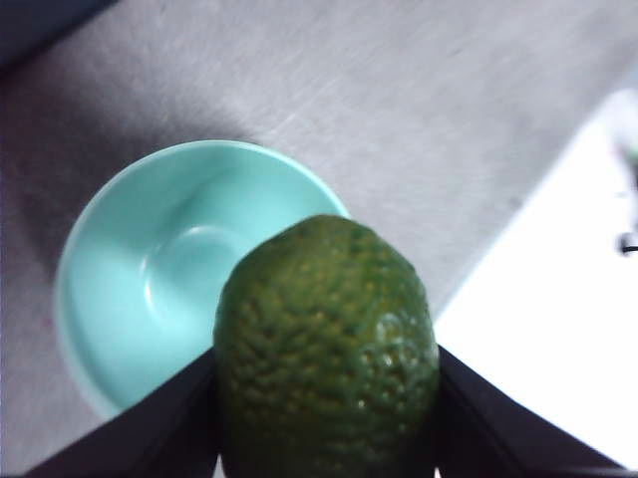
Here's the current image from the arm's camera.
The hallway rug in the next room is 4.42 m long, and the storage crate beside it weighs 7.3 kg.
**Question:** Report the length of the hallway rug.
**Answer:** 4.42 m

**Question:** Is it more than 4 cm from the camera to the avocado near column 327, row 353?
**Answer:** Yes.

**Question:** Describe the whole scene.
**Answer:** A black gripper holds a dark green, avocado-like fruit close to the camera. Behind it, a light teal bowl sits on a grey surface. There is a bright white area on the right and a dark shape in the top left corner.

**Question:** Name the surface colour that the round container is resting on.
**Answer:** On a grey surface

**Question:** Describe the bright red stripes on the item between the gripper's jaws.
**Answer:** It has no red stripes; its skin is plain dark green and bumpy.

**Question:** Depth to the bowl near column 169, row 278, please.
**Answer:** ~22.4 cm.

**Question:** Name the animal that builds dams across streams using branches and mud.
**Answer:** The beaver

